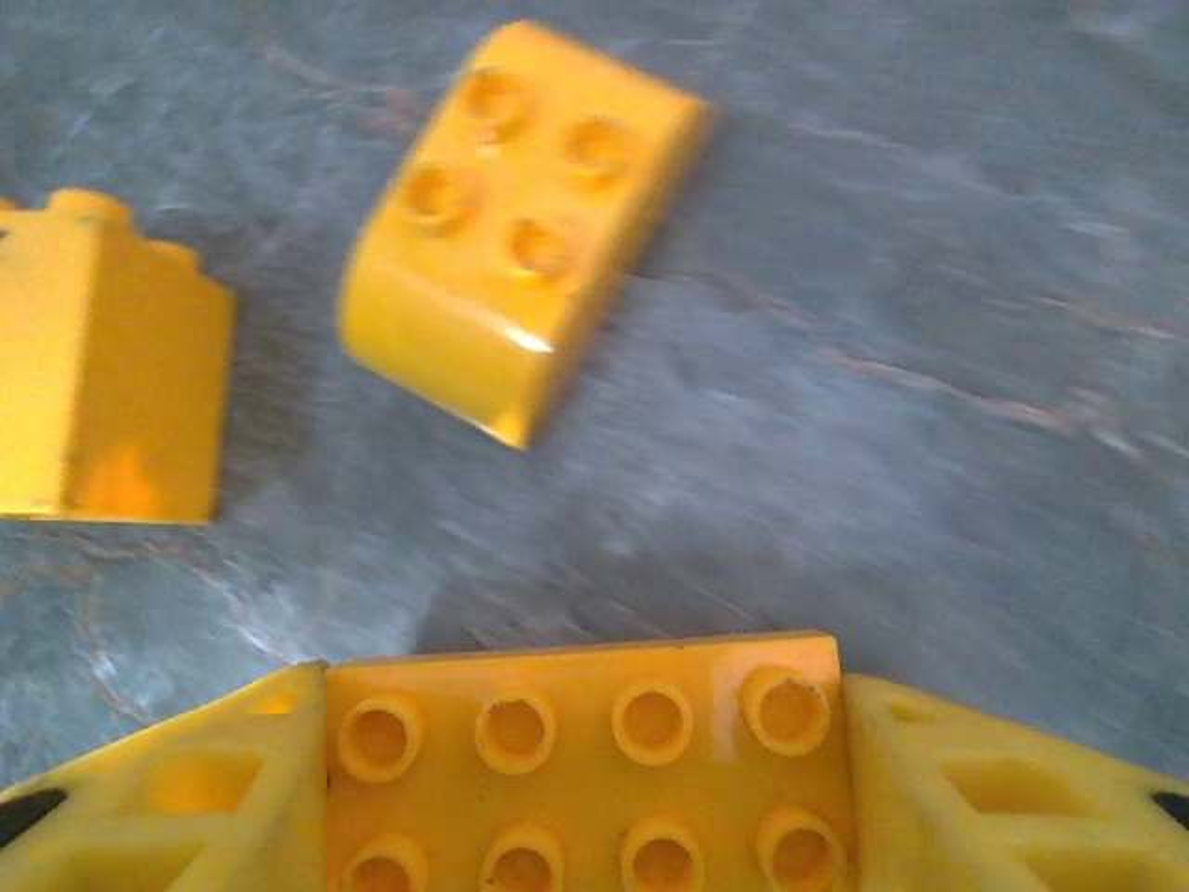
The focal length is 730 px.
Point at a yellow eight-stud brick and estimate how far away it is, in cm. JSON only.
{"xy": [586, 734], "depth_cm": 8.1}
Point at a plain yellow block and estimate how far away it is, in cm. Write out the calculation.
Position in the image: (103, 372)
Endpoints: (117, 203), (117, 521)
Span in pixels = 521 − 203 = 318 px
True span ≈ 4.3 cm
Depth = focal length × true span ÷ span in pixels = 730 × 4.3 ÷ 318 = 9.9 cm
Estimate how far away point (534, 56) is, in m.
0.106
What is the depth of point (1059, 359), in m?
0.114
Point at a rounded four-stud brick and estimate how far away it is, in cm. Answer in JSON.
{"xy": [521, 223], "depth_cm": 9.8}
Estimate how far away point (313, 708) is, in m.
0.080
